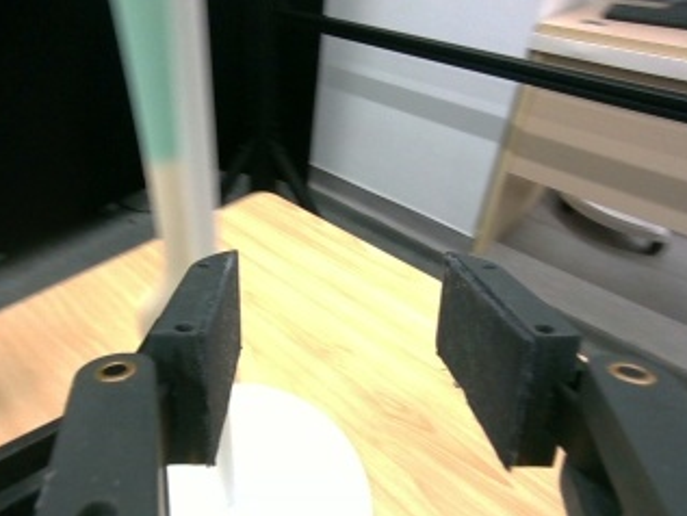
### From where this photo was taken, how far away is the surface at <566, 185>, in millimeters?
1394 mm

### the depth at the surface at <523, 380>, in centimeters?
7.5 cm

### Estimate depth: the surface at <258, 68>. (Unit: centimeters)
139.6 cm

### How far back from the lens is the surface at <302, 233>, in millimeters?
647 mm

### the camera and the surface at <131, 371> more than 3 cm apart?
yes

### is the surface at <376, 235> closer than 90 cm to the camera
no

